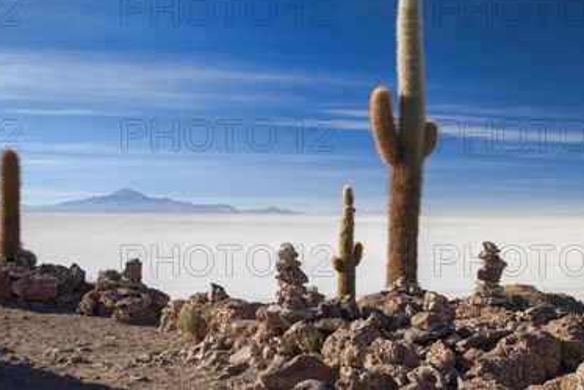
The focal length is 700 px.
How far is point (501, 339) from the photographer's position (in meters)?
9.22

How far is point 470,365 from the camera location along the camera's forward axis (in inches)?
349

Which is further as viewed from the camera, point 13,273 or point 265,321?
point 13,273

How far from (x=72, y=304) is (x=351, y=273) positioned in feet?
22.0

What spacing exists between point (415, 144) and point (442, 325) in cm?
772

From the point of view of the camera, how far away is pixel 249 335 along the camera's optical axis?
11.7 m

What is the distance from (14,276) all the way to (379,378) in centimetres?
1115

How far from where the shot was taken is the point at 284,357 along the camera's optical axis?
1049cm

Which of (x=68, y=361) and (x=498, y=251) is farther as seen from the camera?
(x=498, y=251)

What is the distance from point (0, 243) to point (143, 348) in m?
11.3

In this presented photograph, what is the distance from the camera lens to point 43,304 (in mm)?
16310

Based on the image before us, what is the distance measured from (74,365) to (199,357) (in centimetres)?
194

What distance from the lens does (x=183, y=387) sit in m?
9.68

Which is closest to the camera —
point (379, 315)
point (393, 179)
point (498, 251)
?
point (379, 315)

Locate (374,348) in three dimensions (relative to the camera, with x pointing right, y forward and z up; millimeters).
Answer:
(1091, 9308, -2021)

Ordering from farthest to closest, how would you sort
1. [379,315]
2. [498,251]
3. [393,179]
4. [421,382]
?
[393,179] > [498,251] > [379,315] > [421,382]

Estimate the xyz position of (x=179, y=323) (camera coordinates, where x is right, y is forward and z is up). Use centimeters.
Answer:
(-215, 1332, -244)

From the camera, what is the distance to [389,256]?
17.2 metres

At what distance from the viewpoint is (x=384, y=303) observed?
38.6 feet

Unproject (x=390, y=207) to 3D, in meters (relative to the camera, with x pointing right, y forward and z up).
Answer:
(2.41, 17.24, -0.31)

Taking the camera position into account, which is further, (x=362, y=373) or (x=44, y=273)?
(x=44, y=273)

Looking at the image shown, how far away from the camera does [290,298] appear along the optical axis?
37.4ft

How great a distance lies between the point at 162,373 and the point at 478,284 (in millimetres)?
6966
